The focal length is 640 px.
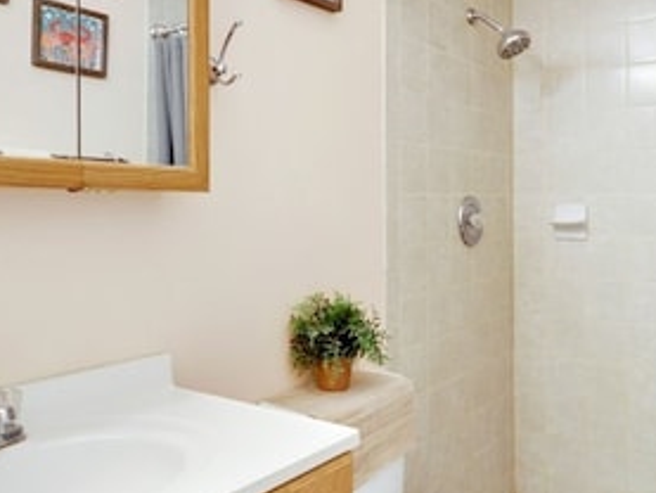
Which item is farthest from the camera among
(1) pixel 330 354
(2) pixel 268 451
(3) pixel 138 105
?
(1) pixel 330 354

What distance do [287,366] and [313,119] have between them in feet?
2.02

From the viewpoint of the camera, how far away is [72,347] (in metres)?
1.19

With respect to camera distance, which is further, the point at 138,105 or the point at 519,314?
the point at 519,314

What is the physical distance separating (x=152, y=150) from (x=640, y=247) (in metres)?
1.75

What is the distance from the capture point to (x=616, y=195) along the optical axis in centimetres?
224

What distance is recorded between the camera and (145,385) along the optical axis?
1270 mm

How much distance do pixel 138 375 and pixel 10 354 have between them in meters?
0.23

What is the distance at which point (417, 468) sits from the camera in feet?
6.44

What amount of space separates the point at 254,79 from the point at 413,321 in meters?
0.88

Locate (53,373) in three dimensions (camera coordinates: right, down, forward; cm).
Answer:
(-47, 22, 117)

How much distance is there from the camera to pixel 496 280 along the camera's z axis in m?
2.38

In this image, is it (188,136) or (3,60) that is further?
(188,136)

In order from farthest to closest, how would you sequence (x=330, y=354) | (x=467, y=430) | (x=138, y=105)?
(x=467, y=430) → (x=330, y=354) → (x=138, y=105)

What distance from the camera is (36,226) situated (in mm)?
1137

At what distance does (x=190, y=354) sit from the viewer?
1.38 meters

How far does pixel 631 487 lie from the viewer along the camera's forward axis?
89.4 inches

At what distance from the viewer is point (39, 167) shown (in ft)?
3.47

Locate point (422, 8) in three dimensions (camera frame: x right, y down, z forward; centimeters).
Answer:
(30, -75, 195)

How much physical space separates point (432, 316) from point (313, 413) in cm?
76

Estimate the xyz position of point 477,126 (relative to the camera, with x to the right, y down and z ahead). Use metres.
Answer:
(0.54, -0.43, 2.24)

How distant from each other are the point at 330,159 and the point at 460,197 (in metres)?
0.67

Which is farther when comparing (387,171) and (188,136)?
(387,171)
